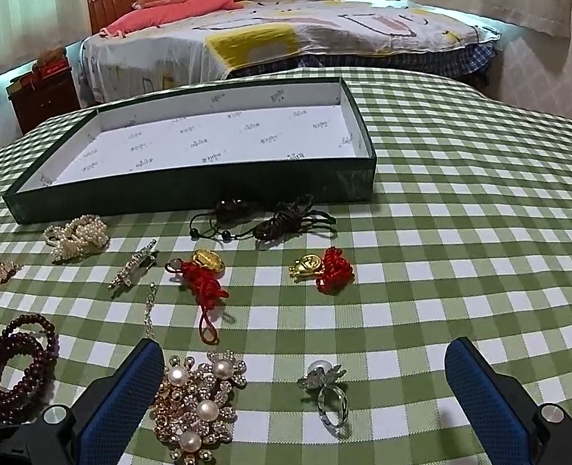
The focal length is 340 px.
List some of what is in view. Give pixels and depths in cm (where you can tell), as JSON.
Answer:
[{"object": "bed", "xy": [282, 34], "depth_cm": 68.3}, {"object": "crystal clip", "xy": [131, 266], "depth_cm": 19.4}, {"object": "dark green tray", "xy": [173, 202], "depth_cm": 24.5}, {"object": "silver ring", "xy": [327, 387]}, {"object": "pearl flower brooch", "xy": [197, 401], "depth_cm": 13.0}]

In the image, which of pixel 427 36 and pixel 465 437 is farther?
pixel 427 36

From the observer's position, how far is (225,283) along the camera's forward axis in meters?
0.192

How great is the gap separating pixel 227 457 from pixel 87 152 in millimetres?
388

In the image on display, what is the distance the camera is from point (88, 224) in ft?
0.759

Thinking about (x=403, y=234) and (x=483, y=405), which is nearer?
(x=483, y=405)

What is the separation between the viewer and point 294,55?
72.2cm

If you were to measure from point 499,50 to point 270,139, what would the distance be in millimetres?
1645

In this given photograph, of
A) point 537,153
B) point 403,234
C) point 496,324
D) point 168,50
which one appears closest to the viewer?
point 496,324

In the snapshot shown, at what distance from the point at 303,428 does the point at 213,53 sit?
0.678m

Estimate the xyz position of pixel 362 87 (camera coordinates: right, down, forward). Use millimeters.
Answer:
(105, -204, 437)

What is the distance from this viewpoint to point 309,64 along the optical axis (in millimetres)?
747

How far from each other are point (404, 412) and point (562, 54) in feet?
5.814

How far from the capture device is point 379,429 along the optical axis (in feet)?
0.395

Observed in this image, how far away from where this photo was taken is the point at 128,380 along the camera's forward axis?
0.084 m

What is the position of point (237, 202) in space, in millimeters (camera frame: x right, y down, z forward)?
(-33, -21, 232)

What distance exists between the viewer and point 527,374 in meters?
0.126

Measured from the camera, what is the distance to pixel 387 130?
0.337 m
